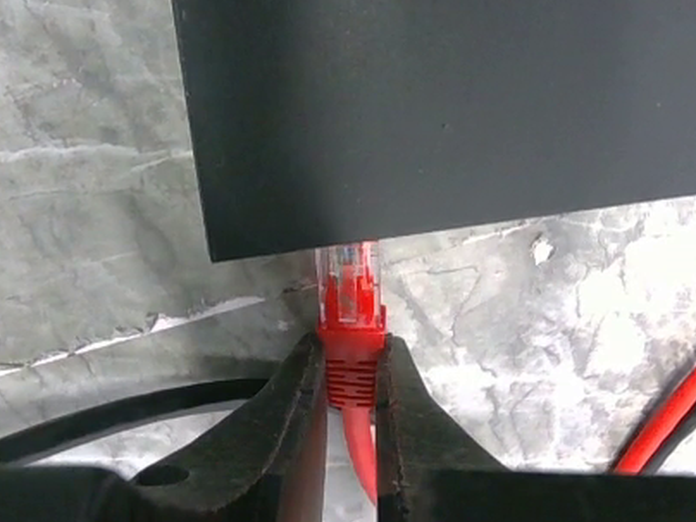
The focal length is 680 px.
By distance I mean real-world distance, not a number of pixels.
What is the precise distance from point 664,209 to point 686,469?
0.328ft

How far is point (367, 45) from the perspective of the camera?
0.099 meters

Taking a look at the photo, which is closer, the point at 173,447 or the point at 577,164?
the point at 577,164

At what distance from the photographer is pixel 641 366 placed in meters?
0.181

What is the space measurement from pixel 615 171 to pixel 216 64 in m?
0.071

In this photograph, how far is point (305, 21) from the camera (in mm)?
95

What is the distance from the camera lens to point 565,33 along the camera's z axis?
104mm

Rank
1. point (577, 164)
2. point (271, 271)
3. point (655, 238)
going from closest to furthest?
point (577, 164) → point (271, 271) → point (655, 238)

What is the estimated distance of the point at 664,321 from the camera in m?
0.175

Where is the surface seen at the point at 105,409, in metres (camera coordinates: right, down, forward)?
(-0.050, 0.031, 0.143)

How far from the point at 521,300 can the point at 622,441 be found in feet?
0.225

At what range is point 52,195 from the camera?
0.401 ft

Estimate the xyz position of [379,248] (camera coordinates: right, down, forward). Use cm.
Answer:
(0.7, -0.3, 14.3)

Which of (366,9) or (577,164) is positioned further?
(577,164)

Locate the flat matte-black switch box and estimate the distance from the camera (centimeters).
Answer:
(538,31), 10.3 centimeters

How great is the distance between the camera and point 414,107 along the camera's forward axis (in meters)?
0.105

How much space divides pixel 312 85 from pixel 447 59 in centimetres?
2.1

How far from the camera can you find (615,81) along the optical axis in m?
0.110
